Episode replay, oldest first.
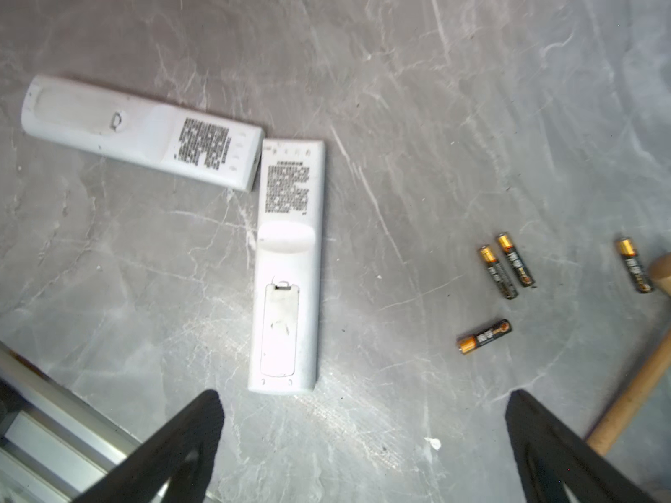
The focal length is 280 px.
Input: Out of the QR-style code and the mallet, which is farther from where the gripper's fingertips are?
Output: the mallet
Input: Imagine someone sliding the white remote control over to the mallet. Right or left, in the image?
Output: right
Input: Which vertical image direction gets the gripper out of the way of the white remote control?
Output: down
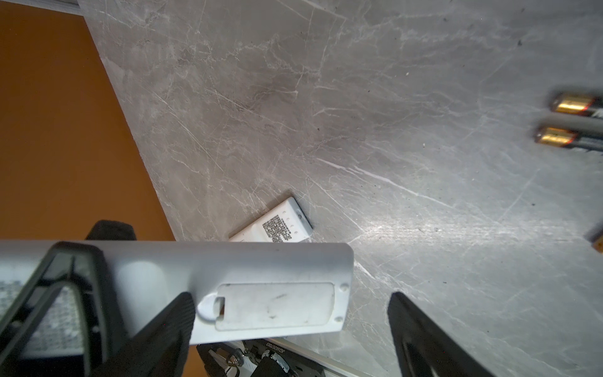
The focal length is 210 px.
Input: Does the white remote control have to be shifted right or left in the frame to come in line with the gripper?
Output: right
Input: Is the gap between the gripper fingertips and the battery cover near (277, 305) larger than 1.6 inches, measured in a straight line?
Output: no
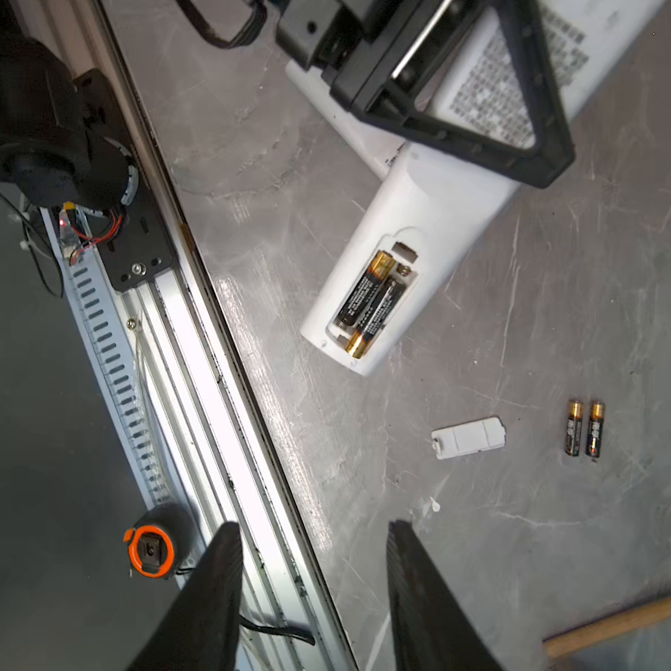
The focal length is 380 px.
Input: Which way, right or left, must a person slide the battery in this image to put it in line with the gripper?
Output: left
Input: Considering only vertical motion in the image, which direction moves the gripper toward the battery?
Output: up
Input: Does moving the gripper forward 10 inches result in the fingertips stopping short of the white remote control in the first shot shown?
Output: no
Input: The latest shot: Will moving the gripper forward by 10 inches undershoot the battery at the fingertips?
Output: no
